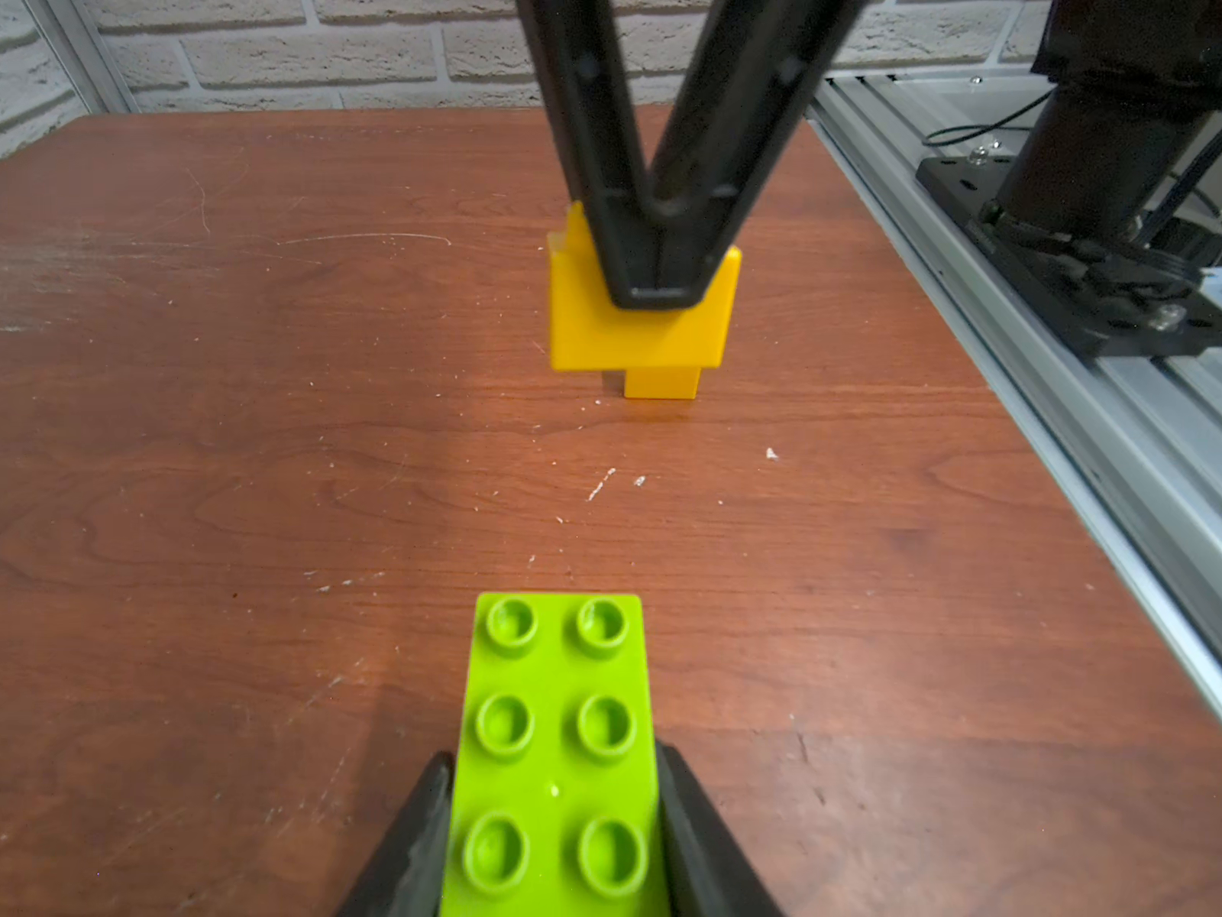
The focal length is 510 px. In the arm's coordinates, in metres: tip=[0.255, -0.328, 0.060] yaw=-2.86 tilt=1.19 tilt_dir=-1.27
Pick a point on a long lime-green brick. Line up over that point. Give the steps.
Long lime-green brick: at (554, 738)
Where the gripper would land: (560, 763)
Offset right in the image ≈ 0.000 m
Offset up in the image ≈ 0.001 m
Image right, in the arm's axes = (cos(yaw), sin(yaw)) = (cos(-2.86), sin(-2.86)) = (-0.961, -0.278)
Image up, in the arm's axes = (-sin(yaw), cos(yaw)) = (0.278, -0.961)
Move = offset right * image right + offset up * image up = 0.000 * (-0.961, -0.278) + 0.001 * (0.278, -0.961) = (0.000, -0.001) m
Target = tip + move = (0.255, -0.328) + (0.000, -0.001) = (0.255, -0.329) m
Length of the move = sqrt(0.000^2 + (-0.001)^2) = 0.001 m
Lined up before moving (within 0.02 m)? 0.001 < 0.02, so yes
